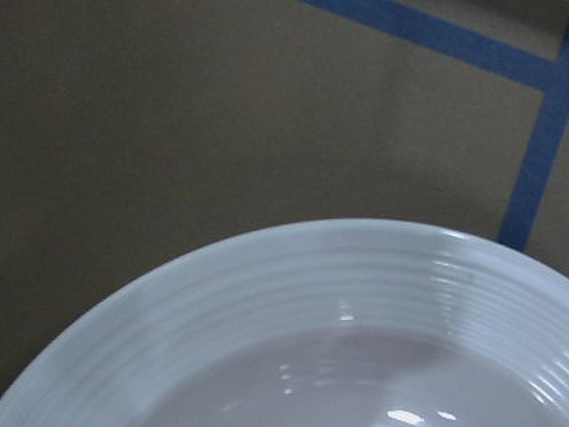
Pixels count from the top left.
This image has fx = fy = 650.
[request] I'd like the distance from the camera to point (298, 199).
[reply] Approx. 7.8 inches.
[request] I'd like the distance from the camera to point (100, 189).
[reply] Approx. 7.5 inches.
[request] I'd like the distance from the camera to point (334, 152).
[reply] Approx. 7.9 inches.
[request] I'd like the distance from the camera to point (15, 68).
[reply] Approx. 7.4 inches.
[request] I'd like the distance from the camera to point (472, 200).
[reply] Approx. 8.1 inches.
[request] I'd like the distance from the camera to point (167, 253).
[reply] Approx. 7.6 inches.
